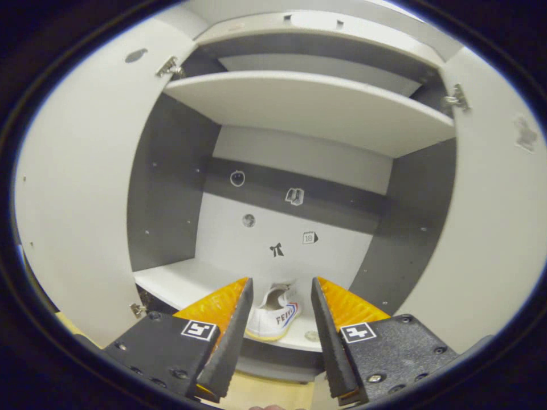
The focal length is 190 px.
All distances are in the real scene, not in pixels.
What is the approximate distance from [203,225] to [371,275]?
0.48 m

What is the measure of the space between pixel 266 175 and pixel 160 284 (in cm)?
39.4

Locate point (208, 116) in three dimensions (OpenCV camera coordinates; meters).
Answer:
(-0.172, -0.264, 0.406)

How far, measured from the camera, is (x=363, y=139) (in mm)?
345

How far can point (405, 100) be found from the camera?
15.3 cm

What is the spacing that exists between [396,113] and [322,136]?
234 mm

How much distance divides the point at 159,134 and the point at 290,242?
42.2cm

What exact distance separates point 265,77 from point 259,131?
263 mm

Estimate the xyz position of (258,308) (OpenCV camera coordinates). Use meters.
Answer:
(-0.025, 0.177, 0.233)

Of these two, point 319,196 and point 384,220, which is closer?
point 384,220

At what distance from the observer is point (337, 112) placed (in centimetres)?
26.2

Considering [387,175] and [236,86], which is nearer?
[236,86]

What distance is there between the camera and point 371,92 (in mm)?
168

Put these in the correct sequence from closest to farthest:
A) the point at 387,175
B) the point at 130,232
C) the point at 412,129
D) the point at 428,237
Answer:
the point at 428,237 < the point at 412,129 < the point at 130,232 < the point at 387,175

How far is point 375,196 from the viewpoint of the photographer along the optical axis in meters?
0.40

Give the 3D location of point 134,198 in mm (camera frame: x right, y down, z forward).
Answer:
(-263, -16, 269)

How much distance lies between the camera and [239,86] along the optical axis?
0.24m

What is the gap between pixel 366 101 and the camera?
0.19m

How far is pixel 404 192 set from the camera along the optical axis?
29.2 centimetres

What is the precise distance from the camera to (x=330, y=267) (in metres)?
0.44

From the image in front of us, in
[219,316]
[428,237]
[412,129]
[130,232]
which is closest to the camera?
[219,316]

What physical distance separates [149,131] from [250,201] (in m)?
0.32

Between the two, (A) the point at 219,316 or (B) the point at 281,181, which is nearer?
(A) the point at 219,316
